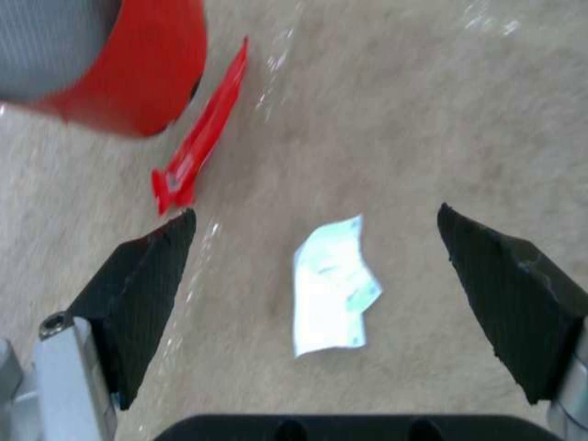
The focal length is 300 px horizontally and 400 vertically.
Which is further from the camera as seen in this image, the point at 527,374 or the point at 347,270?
the point at 347,270

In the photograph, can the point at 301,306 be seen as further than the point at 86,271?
No

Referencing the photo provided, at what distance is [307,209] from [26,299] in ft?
1.52

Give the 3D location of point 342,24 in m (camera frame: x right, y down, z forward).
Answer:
(0.069, -0.215, 0.444)

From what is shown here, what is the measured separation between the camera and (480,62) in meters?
0.38

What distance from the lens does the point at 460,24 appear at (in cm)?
40.1

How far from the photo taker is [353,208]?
0.38 meters

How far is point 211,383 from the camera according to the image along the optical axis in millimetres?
376

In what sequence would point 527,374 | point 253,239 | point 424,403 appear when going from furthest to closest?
point 253,239, point 424,403, point 527,374

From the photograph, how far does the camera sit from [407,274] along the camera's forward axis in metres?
0.35

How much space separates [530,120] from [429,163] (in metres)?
0.12

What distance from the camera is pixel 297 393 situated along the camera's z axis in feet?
1.15

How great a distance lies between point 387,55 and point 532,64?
0.567 ft

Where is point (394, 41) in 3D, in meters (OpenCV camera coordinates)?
(0.137, -0.186, 0.419)

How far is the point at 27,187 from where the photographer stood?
0.52 m

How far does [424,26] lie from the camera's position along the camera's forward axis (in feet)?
1.35

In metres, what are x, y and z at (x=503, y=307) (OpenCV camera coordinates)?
(0.062, 0.020, 0.089)

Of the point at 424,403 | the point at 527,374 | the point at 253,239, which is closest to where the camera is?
the point at 527,374

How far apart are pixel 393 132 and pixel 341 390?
0.25 m

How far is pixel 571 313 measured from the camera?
7.1 cm

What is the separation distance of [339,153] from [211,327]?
0.797 ft

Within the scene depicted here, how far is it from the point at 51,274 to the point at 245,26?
0.43 m
